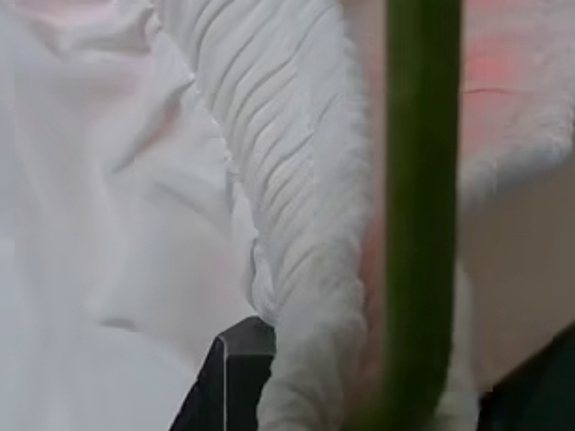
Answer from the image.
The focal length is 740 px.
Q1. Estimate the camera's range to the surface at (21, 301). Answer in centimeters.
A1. around 29.1 centimeters

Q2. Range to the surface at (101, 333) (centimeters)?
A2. around 27.0 centimeters

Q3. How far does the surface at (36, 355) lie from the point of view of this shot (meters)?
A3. around 0.282 meters

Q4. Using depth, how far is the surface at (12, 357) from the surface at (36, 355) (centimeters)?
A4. around 1.2 centimeters

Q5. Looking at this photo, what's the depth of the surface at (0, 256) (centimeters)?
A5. around 30.2 centimeters

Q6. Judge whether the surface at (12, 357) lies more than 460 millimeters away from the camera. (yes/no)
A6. no

